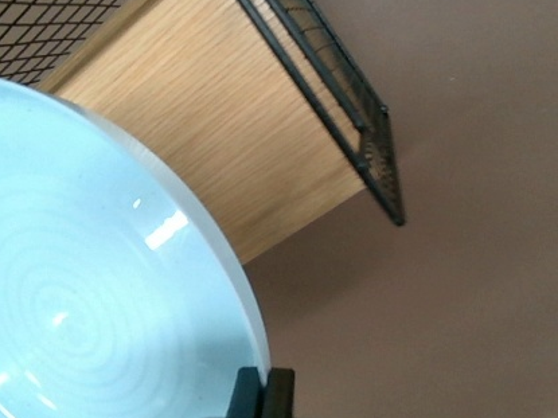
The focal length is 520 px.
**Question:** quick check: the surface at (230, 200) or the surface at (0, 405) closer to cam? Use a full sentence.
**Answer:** In this photo, of the surface at (230, 200) and the surface at (0, 405), the one closer to the camera is the surface at (0, 405).

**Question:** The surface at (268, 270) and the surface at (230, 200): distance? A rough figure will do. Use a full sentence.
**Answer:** The surface at (268, 270) and the surface at (230, 200) are 203 millimeters apart.

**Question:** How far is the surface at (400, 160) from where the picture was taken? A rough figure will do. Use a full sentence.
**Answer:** The camera sees the surface at (400, 160) at a depth of 437 millimeters.

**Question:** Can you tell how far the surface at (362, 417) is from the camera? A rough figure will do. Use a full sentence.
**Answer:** The range from the camera to the surface at (362, 417) is 535 millimeters.

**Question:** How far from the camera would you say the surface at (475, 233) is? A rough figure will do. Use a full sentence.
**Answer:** Seen from the camera, the surface at (475, 233) lies at a depth of 447 millimeters.

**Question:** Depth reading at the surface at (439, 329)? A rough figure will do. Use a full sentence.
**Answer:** From the lens, the surface at (439, 329) is about 485 millimeters away.

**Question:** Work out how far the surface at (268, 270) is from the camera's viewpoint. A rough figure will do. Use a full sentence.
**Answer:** The surface at (268, 270) lies at roughly 494 millimeters from the camera.

